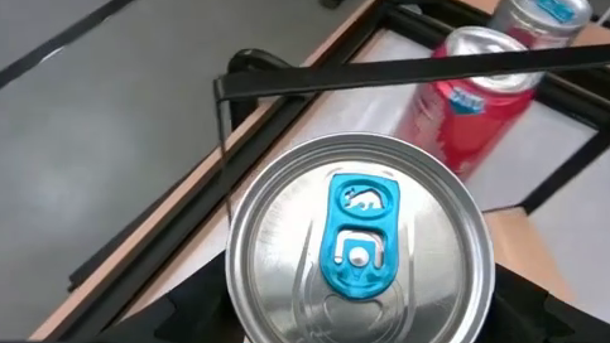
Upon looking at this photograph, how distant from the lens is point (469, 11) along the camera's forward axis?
1.502 feet

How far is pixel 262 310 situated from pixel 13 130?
5.265 feet

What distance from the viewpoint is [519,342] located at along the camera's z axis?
0.065m

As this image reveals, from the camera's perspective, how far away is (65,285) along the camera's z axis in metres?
1.087

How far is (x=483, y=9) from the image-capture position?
0.472 metres

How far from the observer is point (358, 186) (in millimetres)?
88

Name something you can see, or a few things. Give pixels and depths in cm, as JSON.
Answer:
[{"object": "blue-tabbed can", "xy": [359, 252], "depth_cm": 8.1}]

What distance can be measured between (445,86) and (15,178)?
141.0 cm

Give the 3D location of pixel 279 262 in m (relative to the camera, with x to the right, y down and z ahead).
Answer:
(-0.005, 0.019, 0.083)

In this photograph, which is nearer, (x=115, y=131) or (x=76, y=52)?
(x=115, y=131)

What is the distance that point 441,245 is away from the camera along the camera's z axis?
84 millimetres

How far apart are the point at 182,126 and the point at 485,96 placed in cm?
131.6

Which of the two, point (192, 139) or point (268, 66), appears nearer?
point (268, 66)

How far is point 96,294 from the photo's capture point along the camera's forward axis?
24.5 cm

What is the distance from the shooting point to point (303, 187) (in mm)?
88

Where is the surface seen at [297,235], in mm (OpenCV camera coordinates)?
(-2, 13, 85)

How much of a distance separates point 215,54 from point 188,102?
0.898ft

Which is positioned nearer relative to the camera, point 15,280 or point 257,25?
point 15,280
